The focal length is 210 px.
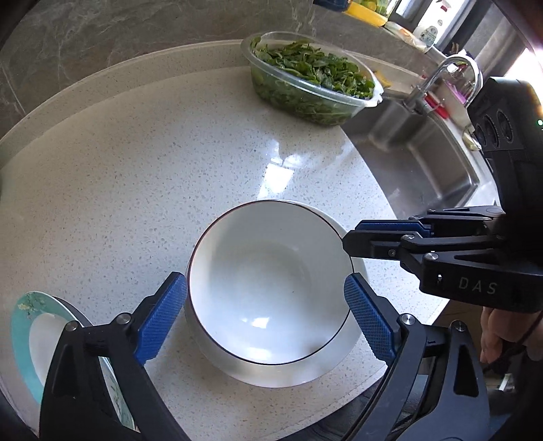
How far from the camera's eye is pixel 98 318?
146 mm

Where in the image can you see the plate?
[25,325]

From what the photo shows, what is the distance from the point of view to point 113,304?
0.512 ft

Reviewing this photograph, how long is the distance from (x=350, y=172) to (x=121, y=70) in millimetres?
425

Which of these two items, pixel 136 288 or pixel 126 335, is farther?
pixel 136 288

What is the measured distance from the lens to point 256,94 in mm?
297

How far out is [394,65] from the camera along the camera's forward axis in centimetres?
46.7

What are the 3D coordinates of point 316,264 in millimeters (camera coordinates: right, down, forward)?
(43, 35, 168)

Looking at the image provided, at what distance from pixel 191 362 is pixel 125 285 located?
0.321 feet

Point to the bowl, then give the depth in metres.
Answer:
(267, 288), 0.171 metres

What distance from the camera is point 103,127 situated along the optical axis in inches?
8.59

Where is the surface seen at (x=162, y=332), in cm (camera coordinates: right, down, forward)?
(-4.5, 4.9, 7.5)

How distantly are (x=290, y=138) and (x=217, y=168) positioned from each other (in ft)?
0.364

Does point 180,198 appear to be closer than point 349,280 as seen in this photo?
No

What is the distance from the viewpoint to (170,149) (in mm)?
229

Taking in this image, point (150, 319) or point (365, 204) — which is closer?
point (150, 319)

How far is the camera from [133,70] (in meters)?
0.243

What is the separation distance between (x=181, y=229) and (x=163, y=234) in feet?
0.064

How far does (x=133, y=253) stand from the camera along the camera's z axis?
0.588ft
